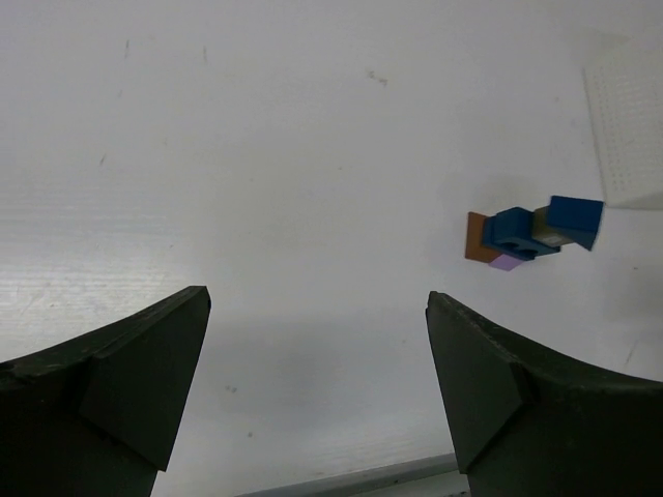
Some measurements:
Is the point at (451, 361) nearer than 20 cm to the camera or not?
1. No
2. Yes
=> 2.
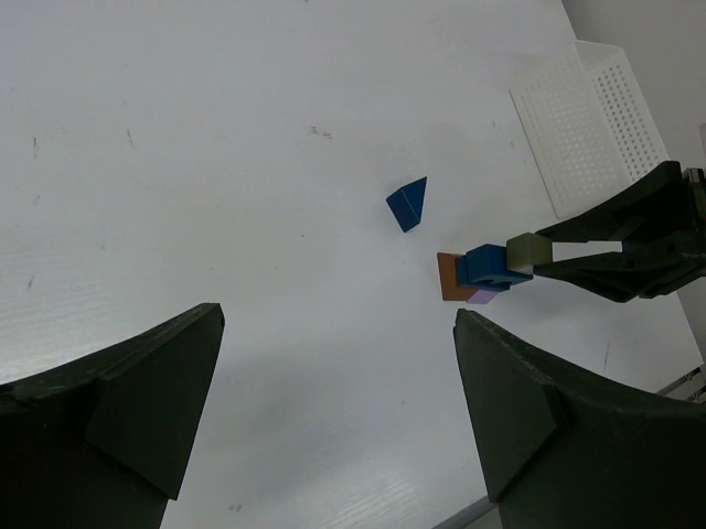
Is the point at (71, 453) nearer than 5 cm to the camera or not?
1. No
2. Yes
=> 1.
